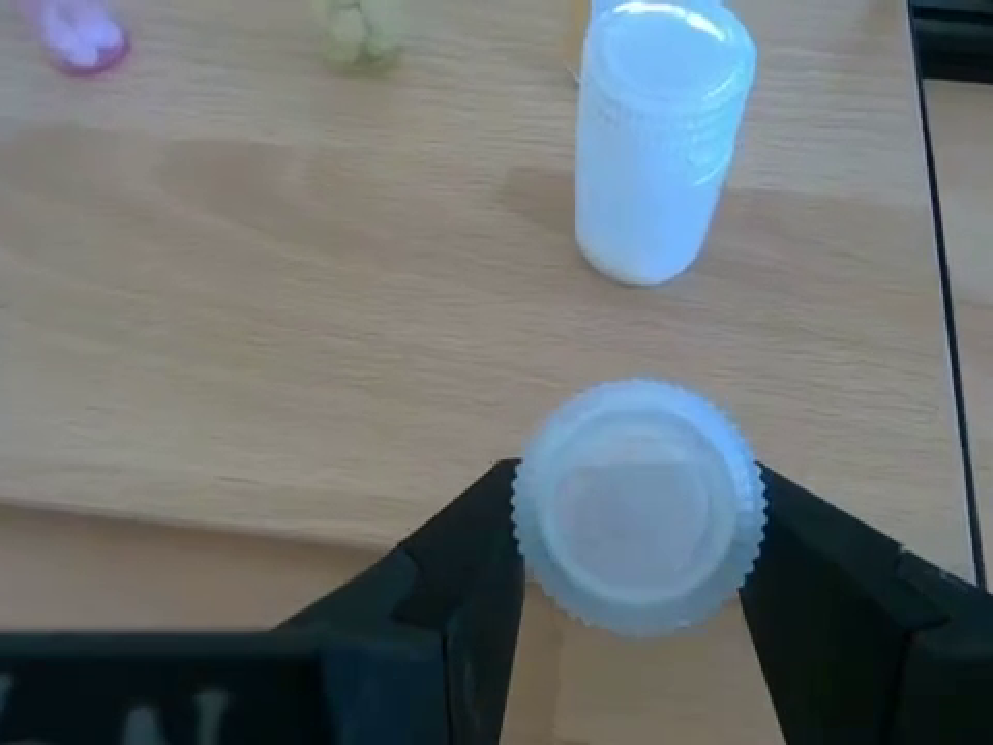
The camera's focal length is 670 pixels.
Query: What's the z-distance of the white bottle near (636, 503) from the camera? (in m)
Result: That's 0.085 m.
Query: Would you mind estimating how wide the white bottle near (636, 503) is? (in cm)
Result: Around 3.3 cm across.
